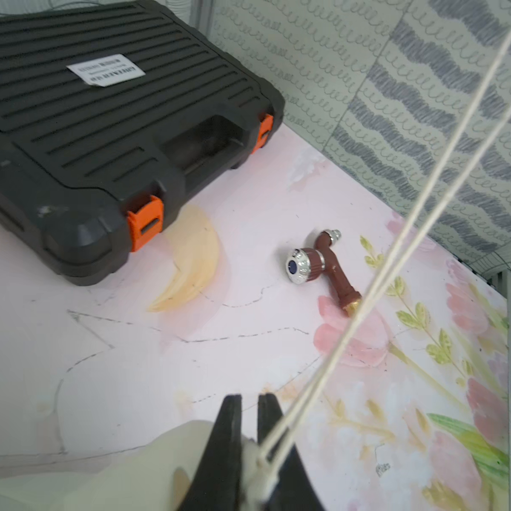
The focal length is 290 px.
Operator: In the wrist view, how should the gripper be shifted to sit in line with the orange latch seen at (267, 121), in inches?
Robot: Right: 1.0 in / up: 2.2 in.
Operator: Along the gripper's forward direction, how far do the fingertips have left to the orange latch seen at (267, 121), in inches?
Robot: Roughly 14.4 in.
Operator: distance from fingertips to the brown tap, in inches?
Robot: Roughly 9.4 in.
